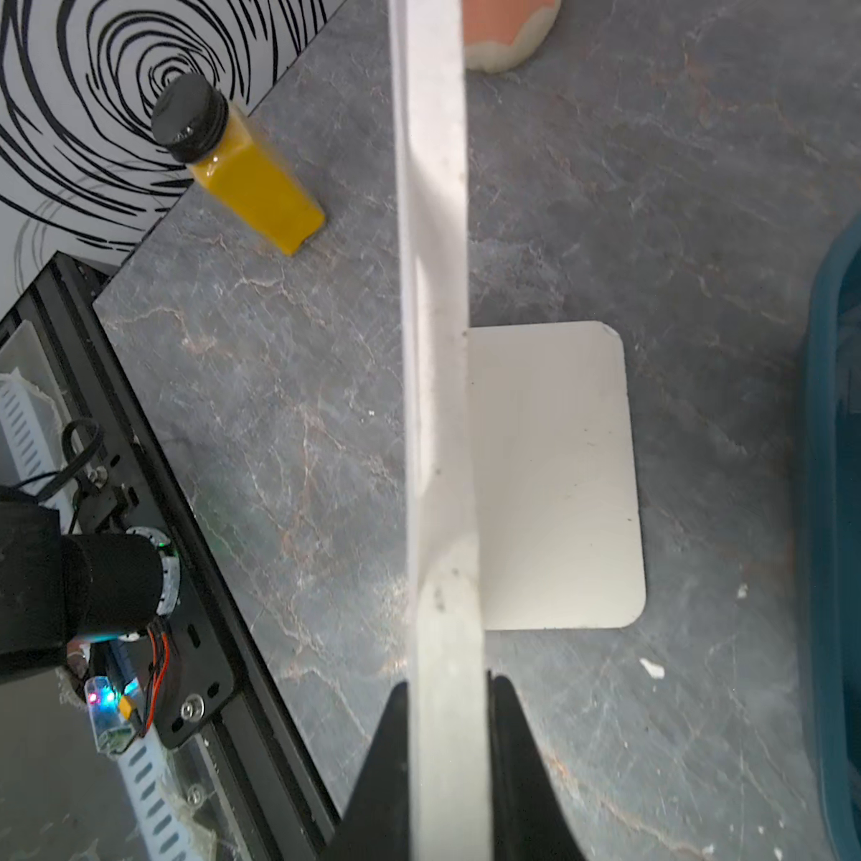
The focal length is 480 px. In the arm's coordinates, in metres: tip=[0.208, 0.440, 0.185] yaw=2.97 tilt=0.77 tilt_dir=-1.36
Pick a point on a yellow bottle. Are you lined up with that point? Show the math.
Yellow bottle: pixel (201, 130)
Where the gripper would land, going straight down: (557, 614)
Gap right in the picture ≈ -0.167 m
Gap up in the picture ≈ 0.234 m
Picture right, in the arm's axes = (cos(yaw), sin(yaw)) = (cos(2.97), sin(2.97)) = (-0.985, 0.171)
Picture up, in the arm's axes = (-sin(yaw), cos(yaw)) = (-0.171, -0.985)
Move = gap right * picture right + gap up * picture up = -0.167 * (-0.985, 0.171) + 0.234 * (-0.171, -0.985) = (0.124, -0.259) m
New position = tip + move = (0.208, 0.440) + (0.124, -0.259) = (0.332, 0.181) m
Length of the move = sqrt(0.124^2 + (-0.259)^2) = 0.287 m
Lined up (within 0.02 m)? 0.287 >= 0.02, so no
